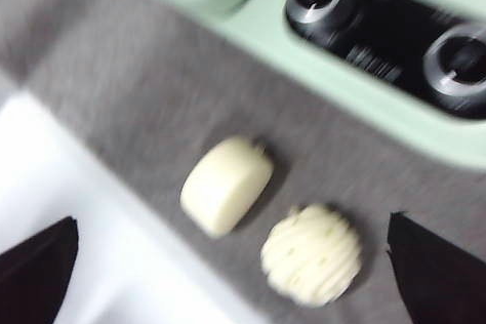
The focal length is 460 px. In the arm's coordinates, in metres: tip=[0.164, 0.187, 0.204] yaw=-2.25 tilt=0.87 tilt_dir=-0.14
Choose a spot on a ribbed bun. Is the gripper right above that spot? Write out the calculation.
Ribbed bun: at (311, 254)
Going straight down, the gripper lands at: (390, 263)
Gap right in the image ≈ -0.037 m
Gap up in the image ≈ 0.003 m
Image right, in the arm's axes = (cos(yaw), sin(yaw)) = (cos(-2.25), sin(-2.25)) = (-0.628, -0.778)
Image up, in the arm's axes = (-sin(yaw), cos(yaw)) = (0.778, -0.628)
Move = gap right × image right + gap up × image up = -0.037 × (-0.628, -0.778) + 0.003 × (0.778, -0.628) = (0.026, 0.027) m
Goal = tip + move = (0.164, 0.187) + (0.026, 0.027) = (0.190, 0.214) m
Length of the move = √(0.026² + 0.027²) = 0.037 m
Lined up (within 0.02 m)? 0.037 ≥ 0.02, so no
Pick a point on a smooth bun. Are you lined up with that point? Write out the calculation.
Smooth bun: at (225, 184)
Going straight down, the gripper lands at: (390, 263)
Gap right in the image ≈ -0.087 m
Gap up in the image ≈ 0.046 m
Image right, in the arm's axes = (cos(yaw), sin(yaw)) = (cos(-2.25), sin(-2.25)) = (-0.628, -0.778)
Image up, in the arm's axes = (-sin(yaw), cos(yaw)) = (0.778, -0.628)
Move = gap right × image right + gap up × image up = -0.087 × (-0.628, -0.778) + 0.046 × (0.778, -0.628) = (0.090, 0.039) m
Goal = tip + move = (0.164, 0.187) + (0.090, 0.039) = (0.254, 0.226) m
Length of the move = √(0.090² + 0.039²) = 0.098 m
Lined up (within 0.02 m)? 0.098 ≥ 0.02, so no
